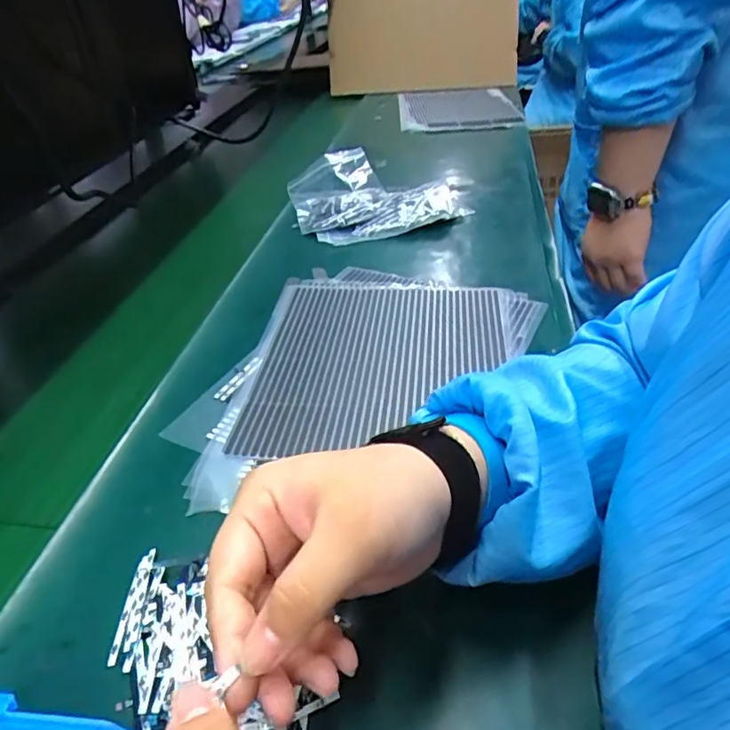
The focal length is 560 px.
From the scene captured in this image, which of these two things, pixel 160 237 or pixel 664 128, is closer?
pixel 664 128

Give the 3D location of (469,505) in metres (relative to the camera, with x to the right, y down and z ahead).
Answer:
(0.049, 0.066, 0.263)

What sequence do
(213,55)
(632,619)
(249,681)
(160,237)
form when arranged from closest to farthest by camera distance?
(249,681)
(632,619)
(160,237)
(213,55)

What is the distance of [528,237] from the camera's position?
689 millimetres

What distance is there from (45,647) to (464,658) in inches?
8.96

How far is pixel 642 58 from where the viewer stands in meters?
0.552

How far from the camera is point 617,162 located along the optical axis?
24.49 inches

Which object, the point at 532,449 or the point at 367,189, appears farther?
the point at 367,189

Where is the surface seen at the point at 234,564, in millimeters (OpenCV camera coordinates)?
(-51, 77, 217)

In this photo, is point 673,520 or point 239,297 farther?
point 239,297

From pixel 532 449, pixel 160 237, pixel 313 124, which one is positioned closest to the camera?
pixel 532 449

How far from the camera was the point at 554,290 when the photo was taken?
58.5 cm

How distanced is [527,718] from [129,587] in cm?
23.0

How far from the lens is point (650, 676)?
0.665ft

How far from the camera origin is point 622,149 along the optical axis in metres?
0.617

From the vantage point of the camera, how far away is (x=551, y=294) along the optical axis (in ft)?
1.904

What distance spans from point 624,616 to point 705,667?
4.4 centimetres

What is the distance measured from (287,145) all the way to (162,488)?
0.975 m

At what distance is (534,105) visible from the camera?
80.14 inches

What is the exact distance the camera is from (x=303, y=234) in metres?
0.742

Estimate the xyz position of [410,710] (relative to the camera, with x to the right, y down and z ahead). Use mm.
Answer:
(22, 168, 273)

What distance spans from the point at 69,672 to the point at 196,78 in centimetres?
220.0

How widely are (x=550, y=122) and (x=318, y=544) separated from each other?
2.188 m
